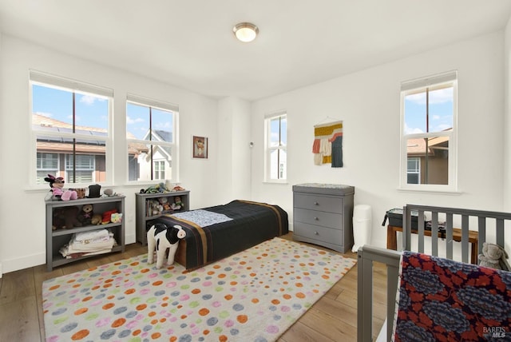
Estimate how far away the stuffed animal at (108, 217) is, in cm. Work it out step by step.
Edges: (114, 208), (104, 223)
Actual span ≈ 23.8 cm
Apparent span = √((114 − 104)² + (223 − 208)²) = 18 px
Focal length ≈ 220 px
Distance = focal length × actual span ÷ apparent span = 220 × 23.8 ÷ 18 = 290.9 cm
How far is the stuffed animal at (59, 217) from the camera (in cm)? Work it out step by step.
Edges: (57, 207), (58, 229)
Actual span ≈ 26.1 cm
Apparent span = √((58 − 57)² + (229 − 207)²) = 22 px
Distance = focal length × actual span ÷ apparent span = 220 × 26.1 ÷ 22 = 261.0 cm
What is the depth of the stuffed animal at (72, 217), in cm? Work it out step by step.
Edges: (70, 206), (73, 228)
Actual span ≈ 26.9 cm
Apparent span = √((73 − 70)² + (228 − 206)²) = 22 px
Distance = focal length × actual span ÷ apparent span = 220 × 26.9 ÷ 22 = 269.0 cm
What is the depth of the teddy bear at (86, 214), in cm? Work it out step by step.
Edges: (86, 204), (86, 225)
Actual span ≈ 26.7 cm
Apparent span = 225 − 204 = 21 px
Distance = focal length × actual span ÷ apparent span = 220 × 26.7 ÷ 21 = 279.7 cm
